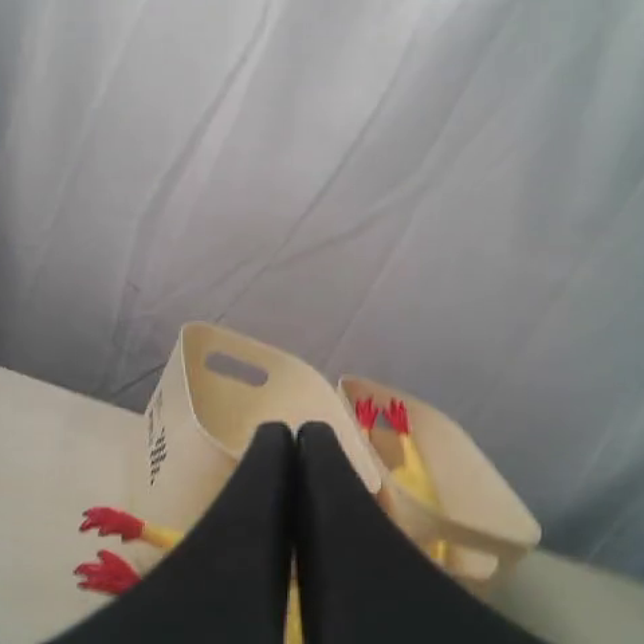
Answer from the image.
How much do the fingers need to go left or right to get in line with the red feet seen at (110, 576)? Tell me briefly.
0.111 metres left to line up with the red feet seen at (110, 576).
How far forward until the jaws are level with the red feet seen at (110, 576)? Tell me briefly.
0.218 metres along the approach axis.
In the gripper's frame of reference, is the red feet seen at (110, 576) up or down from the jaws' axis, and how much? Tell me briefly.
Around 0.232 metres down, I think.
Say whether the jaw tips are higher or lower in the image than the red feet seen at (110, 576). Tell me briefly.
The jaw tips are higher in the image.
